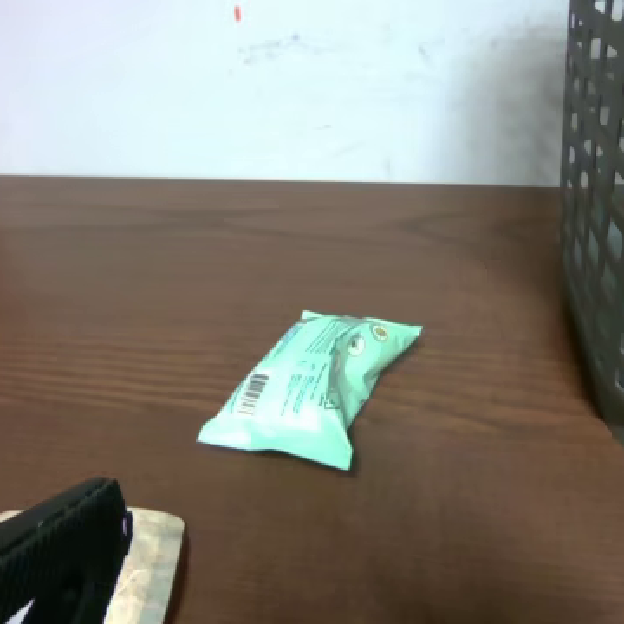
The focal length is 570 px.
The axial distance from the jaws to the teal packet at column 292, row 408 is 17 cm.
Aligning the TCP with the teal packet at column 292, row 408 requires a shift to the left.
